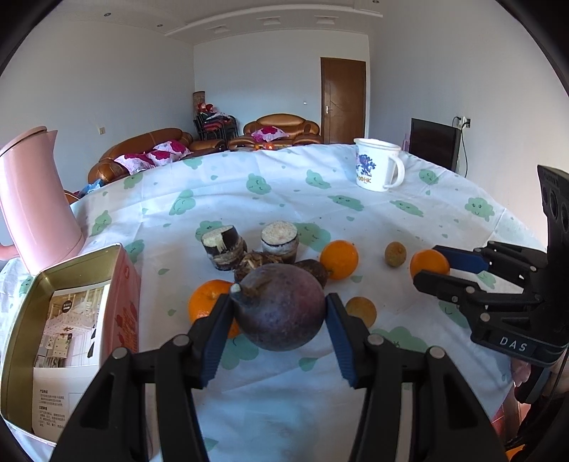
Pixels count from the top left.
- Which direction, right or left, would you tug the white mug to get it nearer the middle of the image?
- left
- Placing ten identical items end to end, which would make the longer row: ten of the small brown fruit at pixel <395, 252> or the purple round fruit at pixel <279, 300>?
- the purple round fruit
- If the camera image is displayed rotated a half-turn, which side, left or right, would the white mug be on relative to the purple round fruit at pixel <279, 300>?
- left
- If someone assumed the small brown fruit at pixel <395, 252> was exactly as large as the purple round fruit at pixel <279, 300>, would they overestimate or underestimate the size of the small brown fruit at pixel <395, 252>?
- overestimate
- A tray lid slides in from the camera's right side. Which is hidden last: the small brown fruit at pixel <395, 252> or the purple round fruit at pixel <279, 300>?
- the purple round fruit
